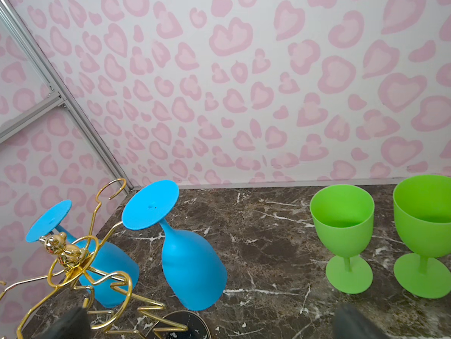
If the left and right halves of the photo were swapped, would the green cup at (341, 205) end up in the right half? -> No.
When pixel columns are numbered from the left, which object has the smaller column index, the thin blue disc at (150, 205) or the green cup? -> The thin blue disc.
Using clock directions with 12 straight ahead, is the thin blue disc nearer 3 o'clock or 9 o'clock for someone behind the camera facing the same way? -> 9 o'clock.
